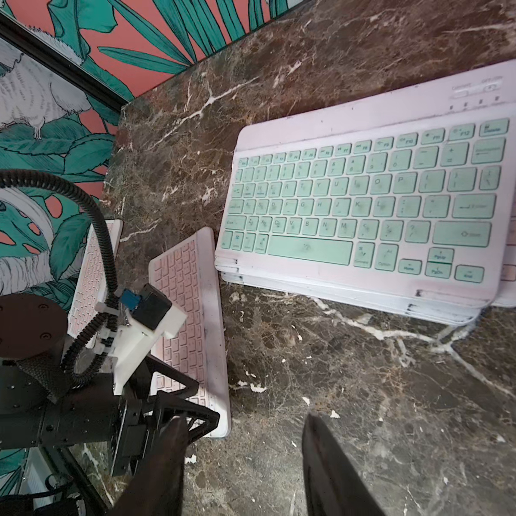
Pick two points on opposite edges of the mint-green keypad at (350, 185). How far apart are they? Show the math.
Real size ≈ 22.8 cm
Opposite edges: (234, 172), (496, 202)
Size in the image = √((496 − 234)² + (202 − 172)²) = 264 px
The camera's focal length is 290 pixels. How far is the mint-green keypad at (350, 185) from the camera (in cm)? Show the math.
Distance from the camera = focal length × real size ÷ size in the image = 290 × 22.8 ÷ 264 = 25.0 cm
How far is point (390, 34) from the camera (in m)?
0.292
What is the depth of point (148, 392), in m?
0.268
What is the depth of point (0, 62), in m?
0.578
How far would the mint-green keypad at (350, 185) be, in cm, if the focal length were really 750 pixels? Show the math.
Distance from the camera = focal length × real size ÷ size in the image = 750 × 22.8 ÷ 264 = 64.8 cm
